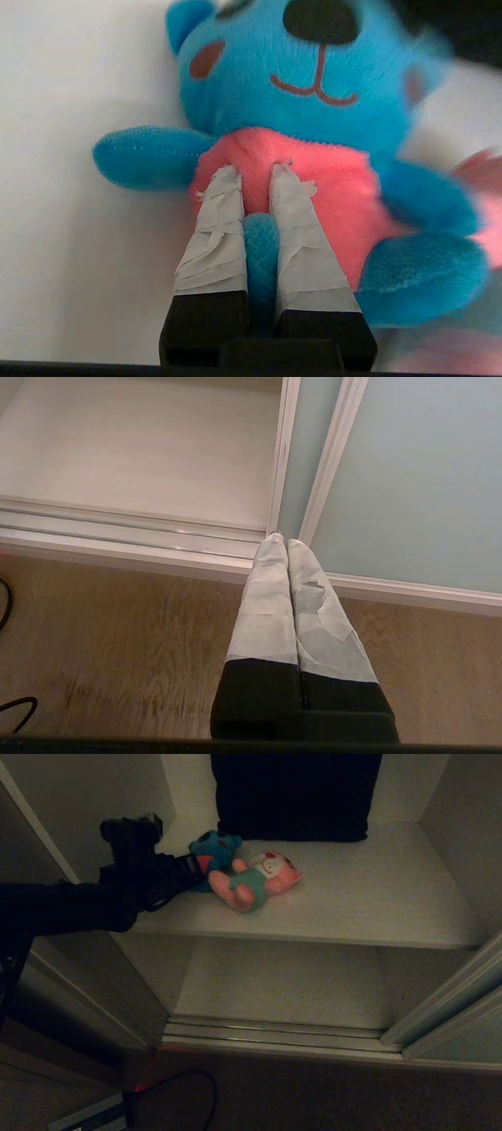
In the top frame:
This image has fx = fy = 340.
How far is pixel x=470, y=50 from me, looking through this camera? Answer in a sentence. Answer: Pixel x=470, y=50 lies at roughly 375 mm from the camera.
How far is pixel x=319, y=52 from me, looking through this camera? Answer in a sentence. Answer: Pixel x=319, y=52 lies at roughly 162 mm from the camera.
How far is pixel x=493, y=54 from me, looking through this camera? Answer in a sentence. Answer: Pixel x=493, y=54 lies at roughly 380 mm from the camera.
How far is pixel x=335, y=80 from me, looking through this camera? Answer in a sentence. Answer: Pixel x=335, y=80 lies at roughly 163 mm from the camera.
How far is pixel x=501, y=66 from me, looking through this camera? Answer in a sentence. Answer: Pixel x=501, y=66 lies at roughly 399 mm from the camera.
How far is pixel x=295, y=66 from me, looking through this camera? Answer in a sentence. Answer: Pixel x=295, y=66 lies at roughly 161 mm from the camera.
